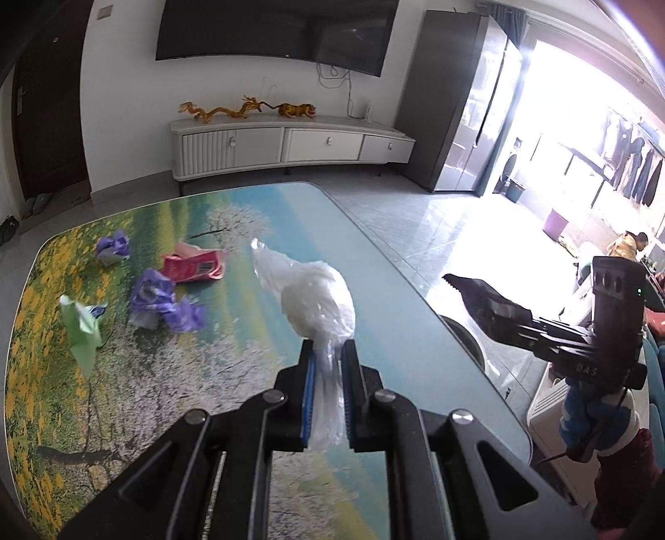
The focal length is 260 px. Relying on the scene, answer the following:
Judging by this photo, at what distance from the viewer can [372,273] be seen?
1.090 ft

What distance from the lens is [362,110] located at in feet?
5.664

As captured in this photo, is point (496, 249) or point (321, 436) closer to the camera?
point (321, 436)

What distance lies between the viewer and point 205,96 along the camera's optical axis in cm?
105.6

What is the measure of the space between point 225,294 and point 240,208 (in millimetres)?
181

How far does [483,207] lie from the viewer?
2145 mm

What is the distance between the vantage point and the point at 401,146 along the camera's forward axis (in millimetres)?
1811

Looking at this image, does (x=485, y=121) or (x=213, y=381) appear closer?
(x=213, y=381)

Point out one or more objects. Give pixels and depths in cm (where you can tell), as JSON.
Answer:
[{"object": "table", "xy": [394, 291], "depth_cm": 31.8}, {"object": "clear plastic bag", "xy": [310, 297]}]

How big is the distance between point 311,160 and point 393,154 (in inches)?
29.49

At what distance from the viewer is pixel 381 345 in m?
0.256

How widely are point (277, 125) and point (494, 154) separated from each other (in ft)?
7.403

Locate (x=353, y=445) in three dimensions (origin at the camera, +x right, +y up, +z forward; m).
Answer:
(0.007, -0.050, 0.064)

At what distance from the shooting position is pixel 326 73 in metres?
1.346

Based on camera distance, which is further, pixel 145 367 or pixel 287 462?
pixel 145 367

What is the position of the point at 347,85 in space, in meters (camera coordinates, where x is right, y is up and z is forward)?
(0.138, 1.444, 1.493)

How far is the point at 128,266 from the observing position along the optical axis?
0.842 feet

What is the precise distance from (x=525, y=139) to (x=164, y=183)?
417.1cm
